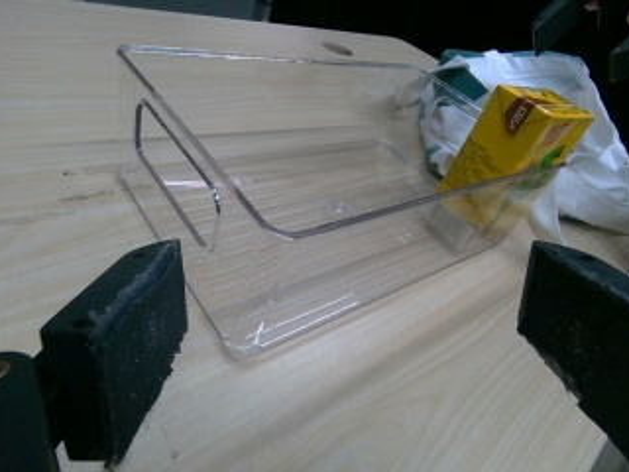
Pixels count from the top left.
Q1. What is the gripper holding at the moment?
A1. The gripper isn't holding anything.

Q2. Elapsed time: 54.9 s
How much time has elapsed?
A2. 54.9 seconds

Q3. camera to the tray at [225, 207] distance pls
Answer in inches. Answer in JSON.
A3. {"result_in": 6.4}

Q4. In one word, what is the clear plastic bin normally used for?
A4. Storage

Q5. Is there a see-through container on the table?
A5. Yes, there is a see-through container on the table.

